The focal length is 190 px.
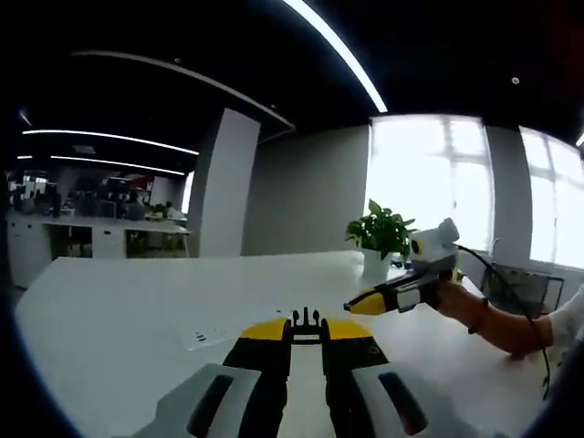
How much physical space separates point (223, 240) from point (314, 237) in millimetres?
1305

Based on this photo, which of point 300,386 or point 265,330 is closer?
point 265,330

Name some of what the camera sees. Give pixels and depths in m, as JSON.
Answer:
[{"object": "potted plant", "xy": [379, 239], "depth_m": 0.830}]

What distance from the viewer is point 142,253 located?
112.80 inches

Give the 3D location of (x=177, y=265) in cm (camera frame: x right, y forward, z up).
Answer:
(-48.1, 63.4, -14.0)

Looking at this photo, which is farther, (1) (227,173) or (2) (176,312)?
(1) (227,173)

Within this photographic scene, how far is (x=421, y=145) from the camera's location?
78.81 inches

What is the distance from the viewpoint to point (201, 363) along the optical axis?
0.197 meters

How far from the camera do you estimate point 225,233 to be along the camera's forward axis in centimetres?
249.8

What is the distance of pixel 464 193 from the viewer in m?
1.654

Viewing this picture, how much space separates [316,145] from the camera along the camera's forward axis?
293.4 cm

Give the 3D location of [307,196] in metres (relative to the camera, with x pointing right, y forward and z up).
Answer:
(0.112, 2.958, 0.502)

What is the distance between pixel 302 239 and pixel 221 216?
4.111ft

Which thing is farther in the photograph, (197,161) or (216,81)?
(197,161)

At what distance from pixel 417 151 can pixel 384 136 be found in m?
0.531

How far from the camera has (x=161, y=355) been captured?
17.8 centimetres

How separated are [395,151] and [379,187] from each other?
1.894 ft

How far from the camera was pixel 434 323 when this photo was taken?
1.209 feet
